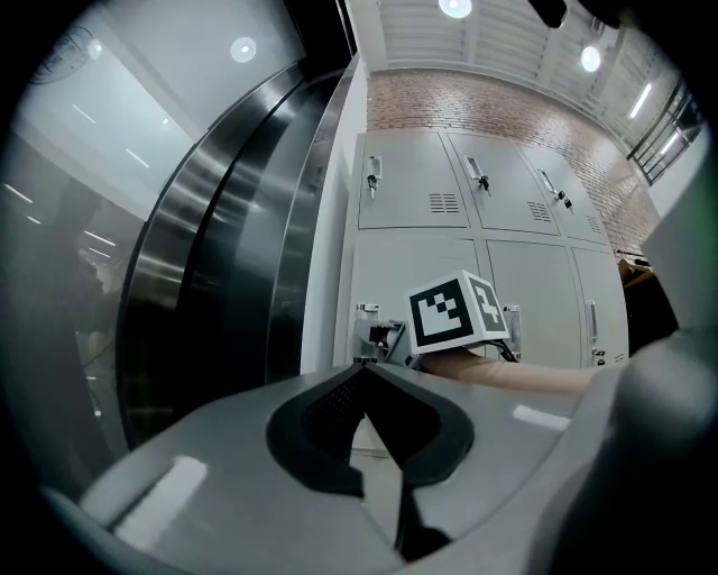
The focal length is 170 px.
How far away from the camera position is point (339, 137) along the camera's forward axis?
42.6 cm

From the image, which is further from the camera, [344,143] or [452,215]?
[344,143]

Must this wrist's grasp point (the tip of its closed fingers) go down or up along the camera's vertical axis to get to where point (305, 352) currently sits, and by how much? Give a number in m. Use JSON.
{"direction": "down", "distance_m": 0.048}

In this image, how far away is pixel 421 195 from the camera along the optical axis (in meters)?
0.376

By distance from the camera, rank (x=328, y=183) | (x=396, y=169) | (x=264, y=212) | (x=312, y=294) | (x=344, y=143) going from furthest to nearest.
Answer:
1. (x=344, y=143)
2. (x=396, y=169)
3. (x=328, y=183)
4. (x=312, y=294)
5. (x=264, y=212)

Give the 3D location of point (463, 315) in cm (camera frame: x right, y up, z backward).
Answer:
(8.5, -2.4, -12.5)

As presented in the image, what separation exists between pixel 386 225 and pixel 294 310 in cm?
27.3

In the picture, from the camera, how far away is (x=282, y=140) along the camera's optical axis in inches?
10.76

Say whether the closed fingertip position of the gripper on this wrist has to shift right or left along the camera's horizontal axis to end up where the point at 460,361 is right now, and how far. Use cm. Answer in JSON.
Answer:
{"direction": "right", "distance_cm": 7.8}

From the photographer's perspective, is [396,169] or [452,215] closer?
[452,215]

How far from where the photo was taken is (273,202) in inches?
8.56

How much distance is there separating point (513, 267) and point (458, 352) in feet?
0.996

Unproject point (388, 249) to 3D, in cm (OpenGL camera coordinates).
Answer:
(6.1, 7.5, -35.0)

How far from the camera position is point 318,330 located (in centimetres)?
28.4

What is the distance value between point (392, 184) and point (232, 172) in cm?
38.2

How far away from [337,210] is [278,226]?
22.9 centimetres

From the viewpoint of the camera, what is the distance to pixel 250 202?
23.0 centimetres

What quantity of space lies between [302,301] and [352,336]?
12.5 cm

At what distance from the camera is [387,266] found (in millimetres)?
341

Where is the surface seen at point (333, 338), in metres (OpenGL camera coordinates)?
(-0.056, -0.114, -0.350)

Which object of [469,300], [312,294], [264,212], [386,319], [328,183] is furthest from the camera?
[328,183]

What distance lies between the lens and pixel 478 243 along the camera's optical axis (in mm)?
319

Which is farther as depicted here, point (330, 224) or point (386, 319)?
point (330, 224)

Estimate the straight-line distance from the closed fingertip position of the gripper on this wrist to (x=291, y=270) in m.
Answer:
0.156

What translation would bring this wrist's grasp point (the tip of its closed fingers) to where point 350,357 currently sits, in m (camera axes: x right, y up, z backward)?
(-0.025, -0.080, -0.189)

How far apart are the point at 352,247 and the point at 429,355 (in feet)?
0.926

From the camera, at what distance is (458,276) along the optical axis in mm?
139
